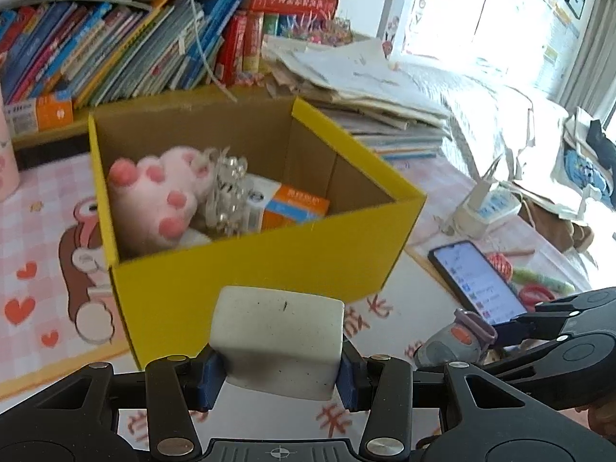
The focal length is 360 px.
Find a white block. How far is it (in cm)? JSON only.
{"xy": [281, 342], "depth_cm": 12.1}
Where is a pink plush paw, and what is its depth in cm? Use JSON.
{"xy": [161, 193], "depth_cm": 27.9}
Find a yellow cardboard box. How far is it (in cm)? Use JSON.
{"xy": [261, 275], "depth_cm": 23.6}
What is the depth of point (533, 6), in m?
1.274
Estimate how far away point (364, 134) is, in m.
0.520
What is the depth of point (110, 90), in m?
0.499
